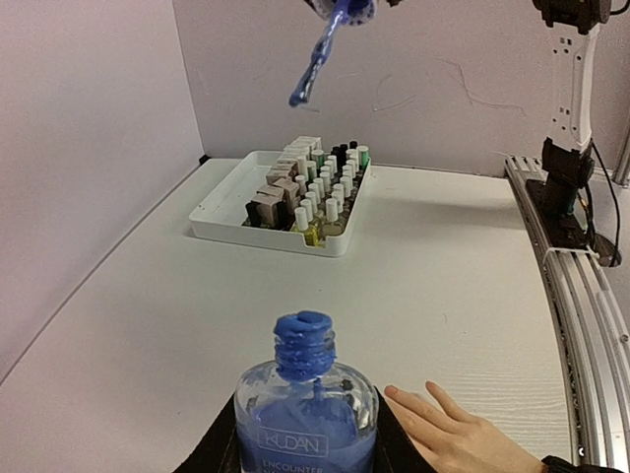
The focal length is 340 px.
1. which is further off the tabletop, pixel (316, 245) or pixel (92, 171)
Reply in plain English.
It's pixel (92, 171).
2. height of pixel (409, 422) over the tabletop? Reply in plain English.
It's 1.6 inches up.
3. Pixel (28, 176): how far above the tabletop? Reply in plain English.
Its height is 7.8 inches.
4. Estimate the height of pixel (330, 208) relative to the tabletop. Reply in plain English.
Its height is 2.3 inches.
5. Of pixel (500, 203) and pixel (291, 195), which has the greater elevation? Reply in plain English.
It's pixel (291, 195).
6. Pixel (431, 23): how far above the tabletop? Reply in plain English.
Its height is 11.7 inches.
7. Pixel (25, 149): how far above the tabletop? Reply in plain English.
It's 9.4 inches up.
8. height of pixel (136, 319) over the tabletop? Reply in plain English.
Its height is 0.0 inches.
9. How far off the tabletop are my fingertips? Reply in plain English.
The drop is 8.9 inches.
